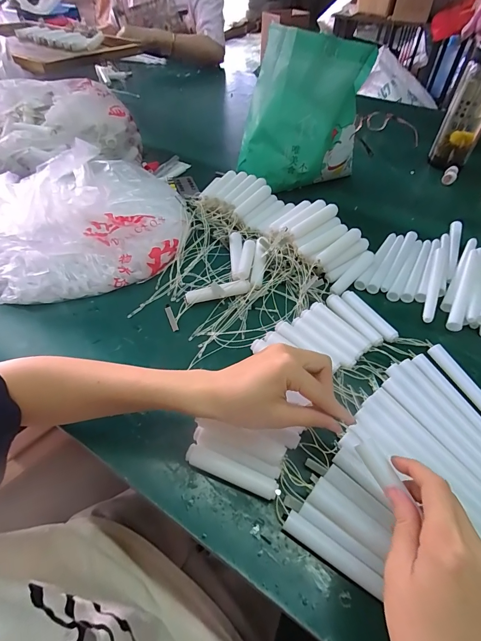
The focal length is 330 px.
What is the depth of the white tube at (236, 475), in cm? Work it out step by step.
Opposite edges: (187, 451), (276, 493)
True span ≈ 9.2 cm
Apparent span = √((276 - 187)² + (493 - 451)²) = 98 px
Distance = focal length · true span / apparent span = 330 · 9.2 / 98 = 31.0 cm
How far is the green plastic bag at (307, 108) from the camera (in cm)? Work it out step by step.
Opposite edges: (317, 32), (280, 192)
True span ≈ 29.4 cm
Apparent span = √((317 - 280)² + (192 - 32)²) = 164 px
Distance = focal length · true span / apparent span = 330 · 29.4 / 164 = 59.2 cm
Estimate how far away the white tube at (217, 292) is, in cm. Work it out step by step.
Opposite edges: (184, 297), (250, 284)
True span ≈ 9.4 cm
Apparent span = √((250 - 184)² + (297 - 284)²) = 67 px
Distance = focal length · true span / apparent span = 330 · 9.4 / 67 = 46.3 cm
